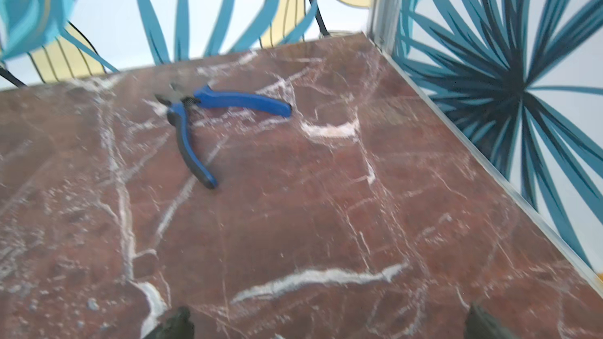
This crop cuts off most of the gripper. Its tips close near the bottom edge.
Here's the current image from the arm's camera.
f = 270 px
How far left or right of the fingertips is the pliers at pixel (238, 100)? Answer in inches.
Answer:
4.0 in left or so.
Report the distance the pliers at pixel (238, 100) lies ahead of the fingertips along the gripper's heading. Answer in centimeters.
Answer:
Around 24.2 cm forward.
